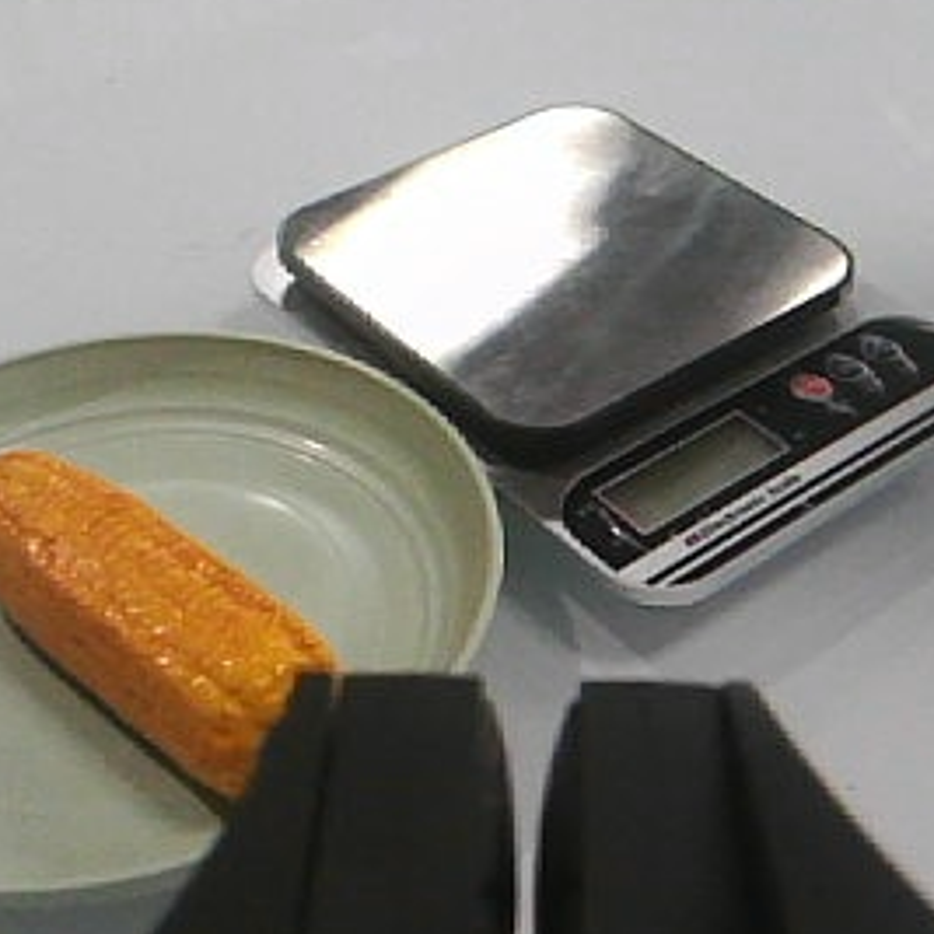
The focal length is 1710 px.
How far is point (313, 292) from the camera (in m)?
0.522
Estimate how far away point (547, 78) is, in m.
0.704
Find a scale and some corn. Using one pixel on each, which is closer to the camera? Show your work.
Scale: pixel (652, 365), depth ≈ 48.0 cm
Corn: pixel (194, 655), depth ≈ 38.5 cm
Compare the depths: 38.5 < 48.0
Closer: corn
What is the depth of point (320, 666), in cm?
38.5
